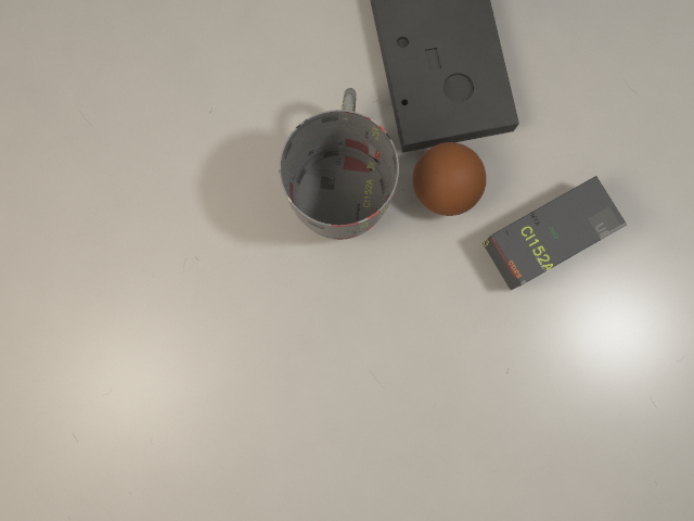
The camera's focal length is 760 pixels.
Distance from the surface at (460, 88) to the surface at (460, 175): 10.7 cm
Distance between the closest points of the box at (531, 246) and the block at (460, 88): 7.9 cm
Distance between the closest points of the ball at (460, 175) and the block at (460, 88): 0.9 cm
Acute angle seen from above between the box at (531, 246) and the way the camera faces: 60 degrees
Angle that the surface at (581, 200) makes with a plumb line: 90 degrees
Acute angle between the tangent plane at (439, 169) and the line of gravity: 67 degrees
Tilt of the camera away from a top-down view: 8 degrees
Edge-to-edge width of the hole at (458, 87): 2.9 cm
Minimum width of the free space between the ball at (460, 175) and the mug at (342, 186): 2.1 cm
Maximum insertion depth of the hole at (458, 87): 0.5 cm
